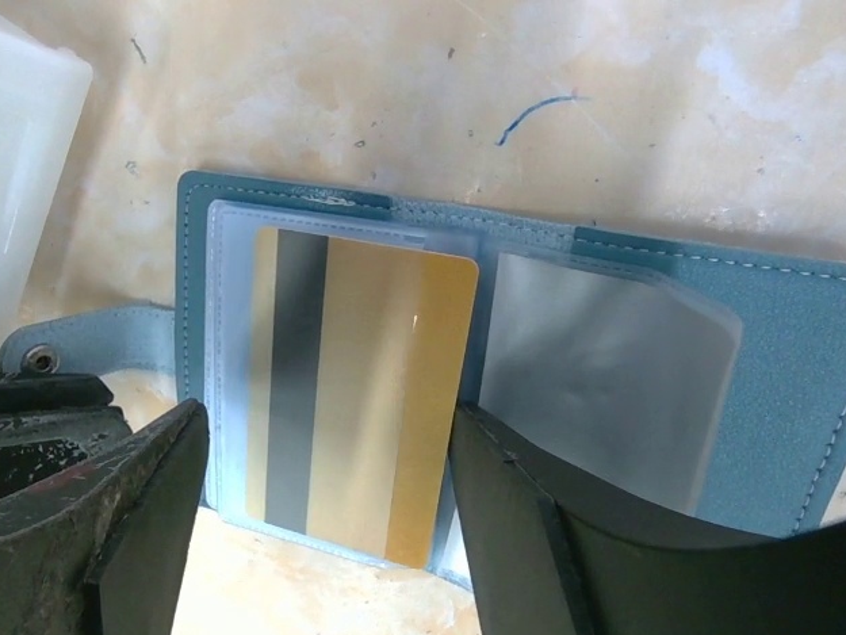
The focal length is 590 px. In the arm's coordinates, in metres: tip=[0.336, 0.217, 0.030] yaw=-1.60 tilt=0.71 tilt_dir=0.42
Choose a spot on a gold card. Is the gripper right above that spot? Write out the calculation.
Gold card: at (366, 393)
Going straight down, the gripper lands at: (330, 409)
Gap right in the image ~ 0.010 m
Gap up in the image ~ 0.005 m
Image right, in the arm's axes = (cos(yaw), sin(yaw)) = (cos(-1.60), sin(-1.60)) = (-0.029, -1.000)
Image up, in the arm's axes = (-sin(yaw), cos(yaw)) = (1.000, -0.029)
Move = gap right * image right + gap up * image up = 0.010 * (-0.029, -1.000) + 0.005 * (1.000, -0.029) = (0.005, -0.010) m
New position = tip + move = (0.336, 0.217) + (0.005, -0.010) = (0.341, 0.207) m
Length of the move = sqrt(0.005**2 + (-0.010)**2) = 0.011 m
Lined up (within 0.02 m)? 0.011 < 0.02, so yes
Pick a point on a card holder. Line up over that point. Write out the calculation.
Card holder: at (800, 354)
Going straight down, the gripper lands at: (330, 409)
Gap right in the image ~ 0.098 m
Gap up in the image ~ 0.024 m
Image right, in the arm's axes = (cos(yaw), sin(yaw)) = (cos(-1.60), sin(-1.60)) = (-0.029, -1.000)
Image up, in the arm's axes = (-sin(yaw), cos(yaw)) = (1.000, -0.029)
Move = gap right * image right + gap up * image up = 0.098 * (-0.029, -1.000) + 0.024 * (1.000, -0.029) = (0.021, -0.099) m
New position = tip + move = (0.336, 0.217) + (0.021, -0.099) = (0.357, 0.118) m
Length of the move = sqrt(0.021**2 + (-0.099)**2) = 0.101 m
Lined up to begin with (within 0.02 m)? 0.101 >= 0.02, so no
